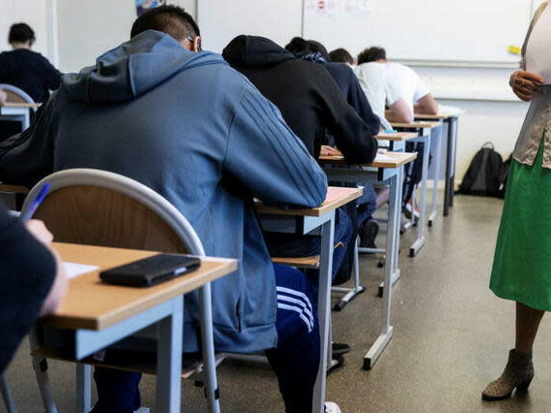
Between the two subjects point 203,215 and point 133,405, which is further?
point 133,405

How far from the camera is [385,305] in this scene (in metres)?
2.82

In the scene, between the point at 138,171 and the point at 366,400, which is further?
the point at 366,400

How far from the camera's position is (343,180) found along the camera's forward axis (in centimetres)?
271

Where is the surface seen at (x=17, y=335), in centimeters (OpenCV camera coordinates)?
(-26, 13, 81)

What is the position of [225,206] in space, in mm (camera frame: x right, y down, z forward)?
(-97, 1, 1562)

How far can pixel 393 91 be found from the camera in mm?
4763

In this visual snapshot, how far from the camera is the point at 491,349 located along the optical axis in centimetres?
281

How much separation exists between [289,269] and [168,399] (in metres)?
0.73

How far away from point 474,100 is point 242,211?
19.4ft

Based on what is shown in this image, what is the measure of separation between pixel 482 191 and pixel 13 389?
209 inches

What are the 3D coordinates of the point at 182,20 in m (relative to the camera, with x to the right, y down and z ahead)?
(-0.23, -0.46, 1.98)

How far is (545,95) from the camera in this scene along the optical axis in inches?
82.2

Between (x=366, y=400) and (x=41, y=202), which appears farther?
(x=366, y=400)

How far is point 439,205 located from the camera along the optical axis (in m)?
6.38

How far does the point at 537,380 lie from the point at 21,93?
446 cm

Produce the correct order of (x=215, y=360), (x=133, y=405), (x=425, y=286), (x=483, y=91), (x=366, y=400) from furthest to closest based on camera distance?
1. (x=483, y=91)
2. (x=425, y=286)
3. (x=366, y=400)
4. (x=133, y=405)
5. (x=215, y=360)

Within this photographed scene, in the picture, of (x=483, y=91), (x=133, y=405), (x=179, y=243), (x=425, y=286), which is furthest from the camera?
(x=483, y=91)

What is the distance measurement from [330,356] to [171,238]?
1329 millimetres

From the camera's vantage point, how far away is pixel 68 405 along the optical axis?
2.26m

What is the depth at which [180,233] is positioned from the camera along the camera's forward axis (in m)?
1.26

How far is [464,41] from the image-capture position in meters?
7.03

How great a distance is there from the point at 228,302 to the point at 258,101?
1.27 feet
